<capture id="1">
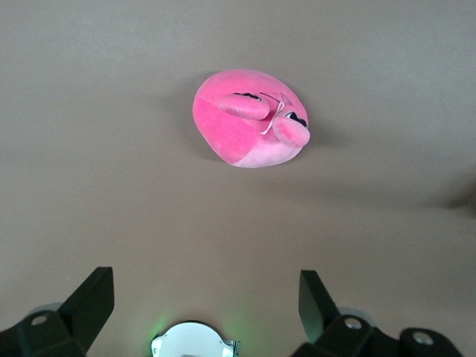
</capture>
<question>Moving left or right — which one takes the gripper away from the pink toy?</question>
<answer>left</answer>
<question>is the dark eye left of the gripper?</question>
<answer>nope</answer>
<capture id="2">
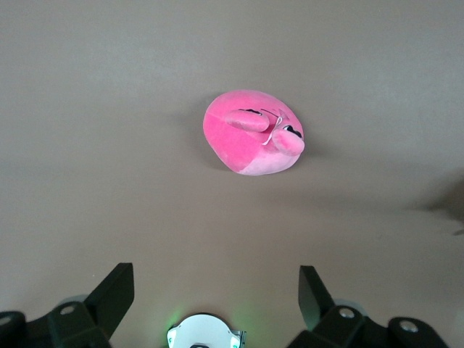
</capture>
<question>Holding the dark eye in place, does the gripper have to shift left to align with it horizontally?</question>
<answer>nope</answer>
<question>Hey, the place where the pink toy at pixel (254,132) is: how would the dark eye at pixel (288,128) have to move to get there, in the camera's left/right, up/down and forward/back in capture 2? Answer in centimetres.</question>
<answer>left by 5.1, down by 0.4 and forward by 1.1</answer>
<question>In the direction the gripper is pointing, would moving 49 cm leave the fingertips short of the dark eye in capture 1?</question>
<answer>nope</answer>
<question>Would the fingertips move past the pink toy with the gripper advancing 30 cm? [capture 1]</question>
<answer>yep</answer>
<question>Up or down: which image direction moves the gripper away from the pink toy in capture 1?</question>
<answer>down</answer>
